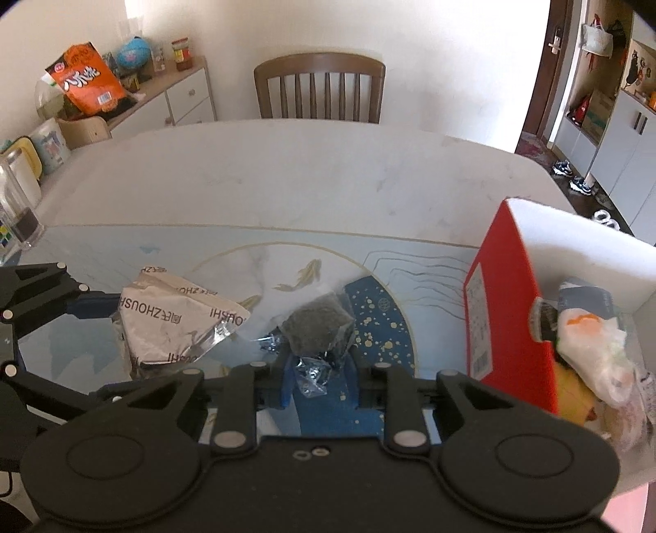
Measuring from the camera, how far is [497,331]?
17.6 centimetres

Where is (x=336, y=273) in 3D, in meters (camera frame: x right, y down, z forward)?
(0.014, -0.008, 0.277)

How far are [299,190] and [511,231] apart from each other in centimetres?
24.7

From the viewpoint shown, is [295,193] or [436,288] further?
[295,193]

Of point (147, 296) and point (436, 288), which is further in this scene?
point (436, 288)

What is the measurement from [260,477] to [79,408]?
0.355ft

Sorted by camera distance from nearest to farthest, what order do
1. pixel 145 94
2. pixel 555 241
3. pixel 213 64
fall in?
pixel 555 241, pixel 145 94, pixel 213 64

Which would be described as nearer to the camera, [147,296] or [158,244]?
[147,296]

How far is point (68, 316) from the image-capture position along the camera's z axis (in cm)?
24.7

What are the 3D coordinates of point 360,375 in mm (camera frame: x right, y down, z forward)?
(13, 31, 100)

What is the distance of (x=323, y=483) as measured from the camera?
47 millimetres

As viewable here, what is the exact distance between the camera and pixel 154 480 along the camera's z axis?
0.132 ft

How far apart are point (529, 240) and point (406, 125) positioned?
0.972 metres

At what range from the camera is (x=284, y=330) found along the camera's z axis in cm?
13.2

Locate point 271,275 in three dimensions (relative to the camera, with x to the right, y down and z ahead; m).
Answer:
(-0.046, -0.007, 0.276)

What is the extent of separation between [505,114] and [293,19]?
0.817m

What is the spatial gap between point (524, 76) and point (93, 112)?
52.35 inches

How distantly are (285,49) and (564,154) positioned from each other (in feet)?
7.794

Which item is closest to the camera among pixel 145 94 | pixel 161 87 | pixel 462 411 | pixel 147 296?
pixel 462 411

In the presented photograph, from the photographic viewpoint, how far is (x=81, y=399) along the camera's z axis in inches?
3.89

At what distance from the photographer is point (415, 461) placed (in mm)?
52

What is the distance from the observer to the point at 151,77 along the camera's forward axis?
83.2 cm

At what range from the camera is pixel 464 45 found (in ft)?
2.289
